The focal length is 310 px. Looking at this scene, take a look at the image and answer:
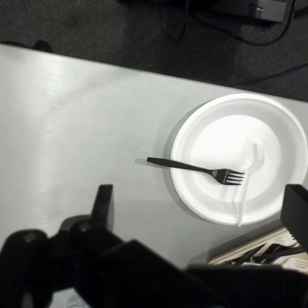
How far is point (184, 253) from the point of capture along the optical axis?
584 mm

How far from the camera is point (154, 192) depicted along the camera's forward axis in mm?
554

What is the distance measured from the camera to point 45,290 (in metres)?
0.108

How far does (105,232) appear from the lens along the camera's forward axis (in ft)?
0.367

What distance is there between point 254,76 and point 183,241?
0.943 m

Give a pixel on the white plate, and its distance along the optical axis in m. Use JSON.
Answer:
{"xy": [224, 133], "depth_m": 0.538}

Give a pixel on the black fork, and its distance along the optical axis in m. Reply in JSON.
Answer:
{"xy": [196, 168], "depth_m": 0.530}

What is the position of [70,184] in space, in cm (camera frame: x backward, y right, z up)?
(-54.0, -14.5, -5.3)

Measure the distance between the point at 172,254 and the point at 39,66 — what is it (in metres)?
0.402

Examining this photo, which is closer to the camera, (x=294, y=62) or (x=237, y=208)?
(x=237, y=208)

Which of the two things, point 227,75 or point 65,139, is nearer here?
point 65,139

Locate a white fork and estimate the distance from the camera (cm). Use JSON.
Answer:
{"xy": [245, 197], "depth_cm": 56.1}

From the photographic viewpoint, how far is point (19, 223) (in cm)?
54.9

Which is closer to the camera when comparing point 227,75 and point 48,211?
point 48,211

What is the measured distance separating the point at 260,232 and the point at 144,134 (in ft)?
0.925

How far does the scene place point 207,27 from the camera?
4.113 ft

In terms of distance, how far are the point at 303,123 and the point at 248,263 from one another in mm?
264

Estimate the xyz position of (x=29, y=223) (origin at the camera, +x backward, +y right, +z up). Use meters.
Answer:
(-0.551, -0.224, -0.125)

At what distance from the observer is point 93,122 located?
51.7cm

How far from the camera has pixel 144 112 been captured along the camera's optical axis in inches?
20.48
